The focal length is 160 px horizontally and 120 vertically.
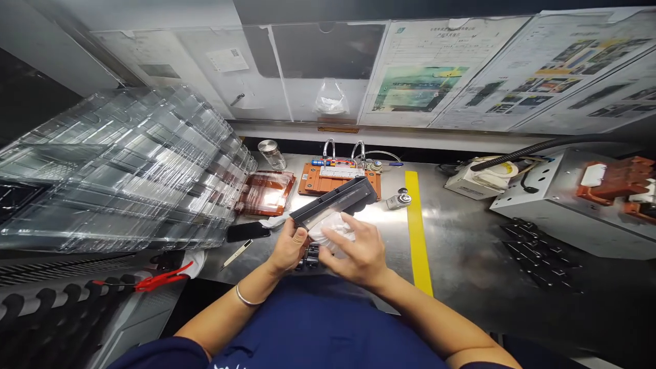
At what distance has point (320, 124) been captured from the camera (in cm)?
57.2

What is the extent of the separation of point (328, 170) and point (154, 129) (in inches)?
19.94

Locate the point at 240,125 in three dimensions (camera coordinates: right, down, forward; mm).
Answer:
(-352, -313, 609)

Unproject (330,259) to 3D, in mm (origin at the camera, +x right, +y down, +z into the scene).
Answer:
(2, 153, 254)

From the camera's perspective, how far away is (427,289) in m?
0.55

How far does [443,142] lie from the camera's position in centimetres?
69.3

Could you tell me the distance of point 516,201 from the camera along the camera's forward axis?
0.62 meters

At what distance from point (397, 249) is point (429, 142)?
0.55 metres

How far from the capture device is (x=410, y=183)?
0.74m

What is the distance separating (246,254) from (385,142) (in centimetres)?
77.4

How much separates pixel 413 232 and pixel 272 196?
0.56 metres

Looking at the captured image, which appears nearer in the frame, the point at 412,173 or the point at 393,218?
the point at 393,218

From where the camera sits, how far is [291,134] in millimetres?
662

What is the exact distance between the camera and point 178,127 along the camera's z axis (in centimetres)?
33.3

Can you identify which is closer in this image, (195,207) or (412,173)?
(195,207)

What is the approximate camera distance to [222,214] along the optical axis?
1.756 feet

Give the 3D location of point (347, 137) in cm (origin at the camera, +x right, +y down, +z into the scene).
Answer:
(7.3, -25.0, 65.0)

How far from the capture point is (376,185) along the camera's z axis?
647 mm

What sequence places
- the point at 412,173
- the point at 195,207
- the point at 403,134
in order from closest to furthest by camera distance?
the point at 195,207
the point at 403,134
the point at 412,173

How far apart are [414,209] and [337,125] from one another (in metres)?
0.51

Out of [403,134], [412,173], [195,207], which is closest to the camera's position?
[195,207]

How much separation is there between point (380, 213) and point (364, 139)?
0.40m
